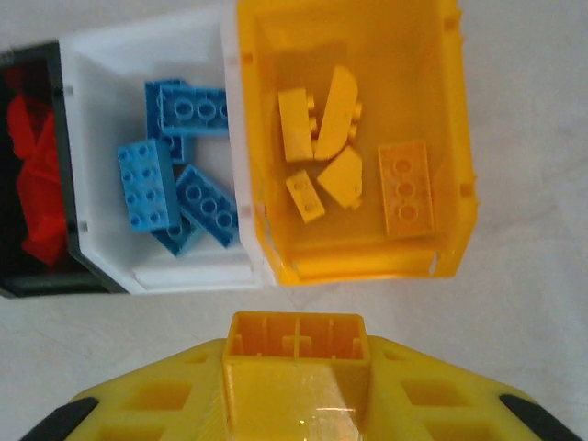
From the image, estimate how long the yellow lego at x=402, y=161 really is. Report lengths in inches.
2.5 inches
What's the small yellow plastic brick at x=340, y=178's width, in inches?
1.1 inches
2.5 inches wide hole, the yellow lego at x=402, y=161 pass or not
yes
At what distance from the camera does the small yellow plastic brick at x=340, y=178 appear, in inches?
9.7 inches
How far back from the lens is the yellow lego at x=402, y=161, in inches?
9.7 inches
